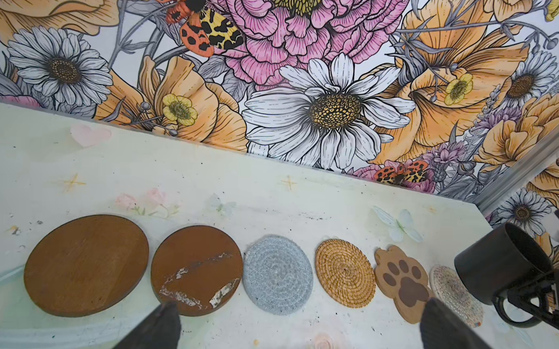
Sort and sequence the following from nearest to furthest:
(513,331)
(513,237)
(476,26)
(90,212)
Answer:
1. (90,212)
2. (513,237)
3. (476,26)
4. (513,331)

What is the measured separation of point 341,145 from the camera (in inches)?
22.99

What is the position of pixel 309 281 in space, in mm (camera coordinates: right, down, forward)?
(45, 144, 394)

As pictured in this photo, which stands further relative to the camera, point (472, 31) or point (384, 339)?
point (472, 31)

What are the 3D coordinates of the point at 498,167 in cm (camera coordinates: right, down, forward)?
(59.3, -1.9, 68.1)

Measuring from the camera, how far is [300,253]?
42.1cm

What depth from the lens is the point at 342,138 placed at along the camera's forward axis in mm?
570

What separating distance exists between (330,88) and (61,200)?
16.84 inches

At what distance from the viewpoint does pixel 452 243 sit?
1.889 ft

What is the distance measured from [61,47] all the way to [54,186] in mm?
198

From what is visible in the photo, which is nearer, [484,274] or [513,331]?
[484,274]

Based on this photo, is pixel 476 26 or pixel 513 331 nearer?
pixel 476 26

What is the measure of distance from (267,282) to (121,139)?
0.32 m

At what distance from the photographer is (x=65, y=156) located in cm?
41.1

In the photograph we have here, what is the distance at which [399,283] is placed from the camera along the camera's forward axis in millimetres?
445

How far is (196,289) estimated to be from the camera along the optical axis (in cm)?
33.4

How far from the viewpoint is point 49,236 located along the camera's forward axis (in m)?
0.32

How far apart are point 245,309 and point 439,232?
0.47 m

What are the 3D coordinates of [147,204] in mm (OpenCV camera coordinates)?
(-184, 39, 402)

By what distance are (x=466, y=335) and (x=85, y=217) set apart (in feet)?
1.30

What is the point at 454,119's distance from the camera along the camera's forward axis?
56.1 cm

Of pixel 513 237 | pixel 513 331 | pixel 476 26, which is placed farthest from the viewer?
pixel 513 331

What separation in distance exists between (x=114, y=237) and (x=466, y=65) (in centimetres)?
62.5
